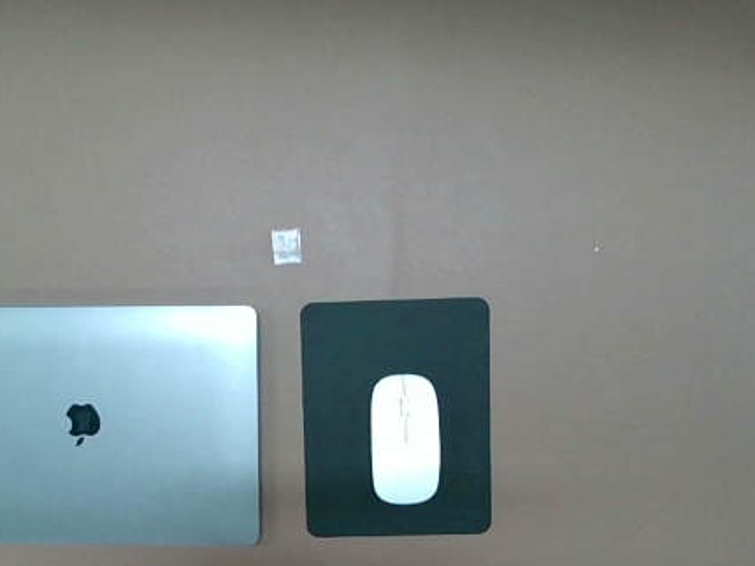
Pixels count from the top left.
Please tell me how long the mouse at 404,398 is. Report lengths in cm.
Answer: 11.3 cm
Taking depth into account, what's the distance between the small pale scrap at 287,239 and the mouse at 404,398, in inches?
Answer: 6.7 in
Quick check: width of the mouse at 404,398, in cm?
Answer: 6.0 cm
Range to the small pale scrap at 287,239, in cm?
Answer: 58.7 cm
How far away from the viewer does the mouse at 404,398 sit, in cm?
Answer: 59.5 cm
